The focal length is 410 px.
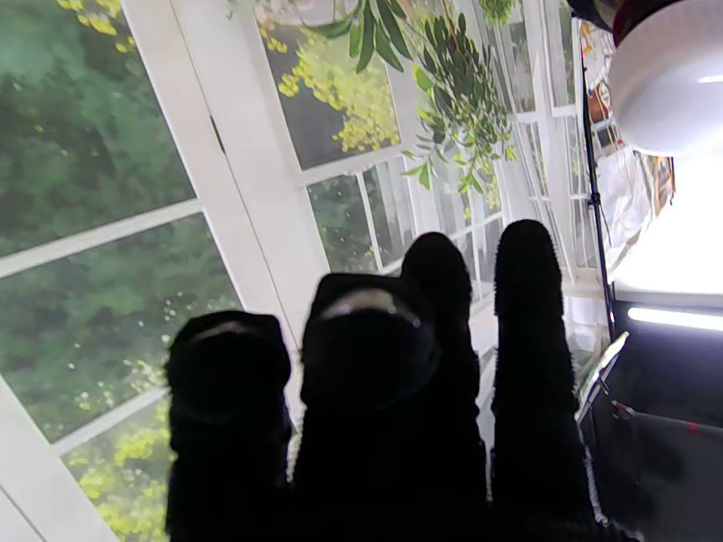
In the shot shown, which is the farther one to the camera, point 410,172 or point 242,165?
point 410,172

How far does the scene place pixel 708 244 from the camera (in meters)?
2.953

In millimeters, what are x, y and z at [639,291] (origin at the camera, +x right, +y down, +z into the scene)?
(2405, 181, 3324)

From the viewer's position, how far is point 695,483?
2.203 meters

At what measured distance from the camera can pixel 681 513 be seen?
223.4 cm

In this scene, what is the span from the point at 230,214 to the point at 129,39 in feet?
0.615

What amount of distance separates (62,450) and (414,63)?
2.214 feet

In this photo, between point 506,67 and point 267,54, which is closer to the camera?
point 267,54

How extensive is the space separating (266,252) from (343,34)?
12.38 inches

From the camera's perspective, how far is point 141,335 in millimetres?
447

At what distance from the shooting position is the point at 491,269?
0.911 meters

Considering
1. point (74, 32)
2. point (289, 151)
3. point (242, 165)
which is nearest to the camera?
point (74, 32)

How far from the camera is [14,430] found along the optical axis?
0.392 m

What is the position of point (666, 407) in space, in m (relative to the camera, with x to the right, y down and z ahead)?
(2.119, 0.956, 2.647)

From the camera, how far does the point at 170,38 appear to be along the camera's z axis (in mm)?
431

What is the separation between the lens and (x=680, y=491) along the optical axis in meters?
2.270

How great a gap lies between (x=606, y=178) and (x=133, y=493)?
6.903ft

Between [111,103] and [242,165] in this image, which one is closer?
[111,103]

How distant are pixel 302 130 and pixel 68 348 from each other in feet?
1.127

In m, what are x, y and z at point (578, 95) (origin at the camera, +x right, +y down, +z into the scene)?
(0.638, -0.518, 1.141)

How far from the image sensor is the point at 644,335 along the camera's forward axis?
292.1cm

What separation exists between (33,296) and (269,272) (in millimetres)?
224

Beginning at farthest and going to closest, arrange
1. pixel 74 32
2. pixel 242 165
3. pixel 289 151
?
pixel 289 151 > pixel 242 165 > pixel 74 32
